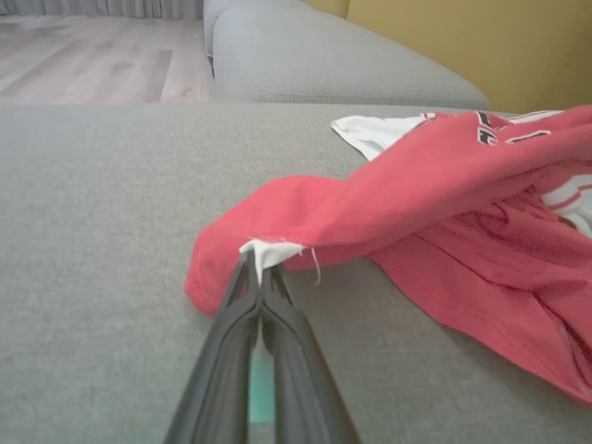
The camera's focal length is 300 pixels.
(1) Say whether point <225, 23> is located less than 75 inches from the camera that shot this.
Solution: yep
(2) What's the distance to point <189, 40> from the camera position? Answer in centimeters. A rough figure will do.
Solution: Depth: 225 centimeters.
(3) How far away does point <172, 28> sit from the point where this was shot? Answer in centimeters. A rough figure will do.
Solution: It's roughly 254 centimeters from the lens.
